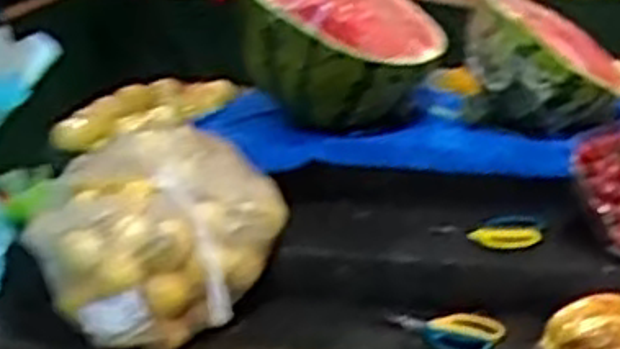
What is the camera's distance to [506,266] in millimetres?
1141

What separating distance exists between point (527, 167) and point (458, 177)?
0.088 meters

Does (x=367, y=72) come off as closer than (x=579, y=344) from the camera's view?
No

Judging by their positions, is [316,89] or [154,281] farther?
[316,89]

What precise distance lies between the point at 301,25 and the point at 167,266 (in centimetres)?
34.2

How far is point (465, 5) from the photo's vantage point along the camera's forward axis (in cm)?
246.9

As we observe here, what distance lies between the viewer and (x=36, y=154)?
1470mm

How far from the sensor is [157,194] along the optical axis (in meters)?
1.171

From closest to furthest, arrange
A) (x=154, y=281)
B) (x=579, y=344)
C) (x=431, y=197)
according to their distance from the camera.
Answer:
(x=579, y=344), (x=154, y=281), (x=431, y=197)

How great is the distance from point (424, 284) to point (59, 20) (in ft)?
5.703

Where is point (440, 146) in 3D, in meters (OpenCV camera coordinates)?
(0.172, -0.037, 1.299)

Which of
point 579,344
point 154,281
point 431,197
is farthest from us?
point 431,197

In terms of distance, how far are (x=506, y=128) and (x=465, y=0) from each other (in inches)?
51.69

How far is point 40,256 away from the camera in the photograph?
45.05 inches

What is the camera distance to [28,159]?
4.834 ft

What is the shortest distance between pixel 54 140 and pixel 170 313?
44.8cm

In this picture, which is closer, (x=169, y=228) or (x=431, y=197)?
(x=169, y=228)

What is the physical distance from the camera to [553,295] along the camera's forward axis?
3.675ft

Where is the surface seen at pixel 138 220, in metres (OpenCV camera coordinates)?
(-0.195, 0.052, 1.153)

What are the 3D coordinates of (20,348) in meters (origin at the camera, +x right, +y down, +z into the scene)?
(-0.344, 0.207, 1.210)

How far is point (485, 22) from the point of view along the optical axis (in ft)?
4.052

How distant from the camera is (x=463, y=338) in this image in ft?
3.597

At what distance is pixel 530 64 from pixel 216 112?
0.484 m
